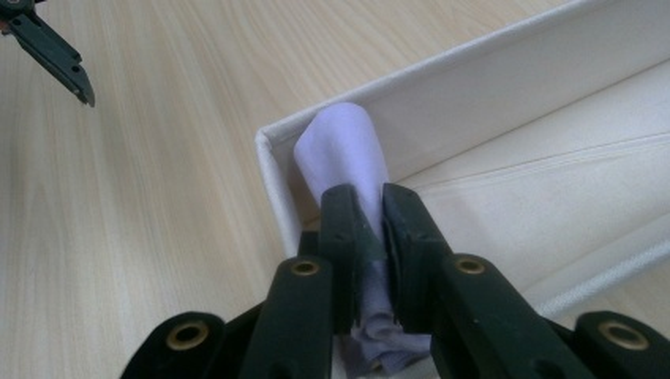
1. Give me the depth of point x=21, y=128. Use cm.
That's 28.3 cm.
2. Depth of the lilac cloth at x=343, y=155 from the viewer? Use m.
Maybe 0.106 m.
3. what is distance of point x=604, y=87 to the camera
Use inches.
It's about 9.2 in away.
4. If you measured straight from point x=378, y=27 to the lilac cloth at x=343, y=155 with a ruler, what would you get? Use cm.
Straight line: 23.2 cm.
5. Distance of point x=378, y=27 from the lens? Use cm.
I'd say 29.6 cm.
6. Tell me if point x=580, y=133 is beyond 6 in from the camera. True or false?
True.
